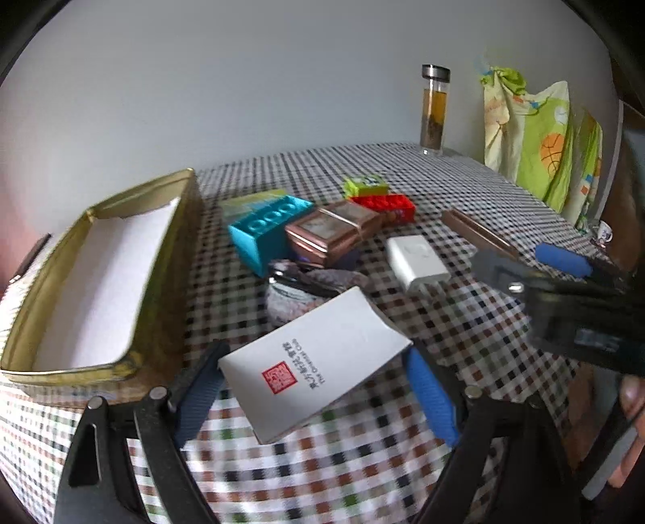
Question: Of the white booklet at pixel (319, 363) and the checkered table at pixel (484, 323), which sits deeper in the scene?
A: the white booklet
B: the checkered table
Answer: B

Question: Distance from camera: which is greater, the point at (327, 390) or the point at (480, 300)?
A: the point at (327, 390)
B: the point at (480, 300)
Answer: B

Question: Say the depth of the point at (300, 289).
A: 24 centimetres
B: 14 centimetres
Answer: B

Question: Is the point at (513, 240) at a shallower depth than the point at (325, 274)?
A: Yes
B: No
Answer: B

